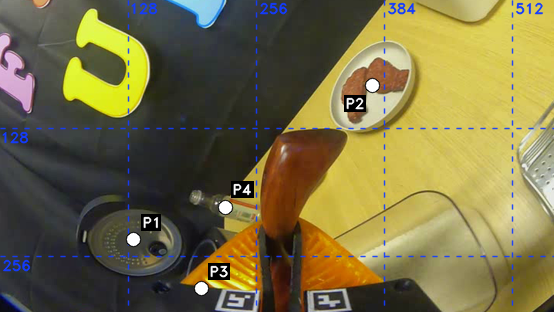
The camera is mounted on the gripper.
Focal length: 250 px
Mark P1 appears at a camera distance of 440 millimeters.
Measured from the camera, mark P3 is 75 millimeters away.
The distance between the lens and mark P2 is 449 millimeters.
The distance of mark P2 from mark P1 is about 622 millimeters.
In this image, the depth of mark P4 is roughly 594 millimeters.
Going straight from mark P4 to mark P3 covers 537 millimeters.
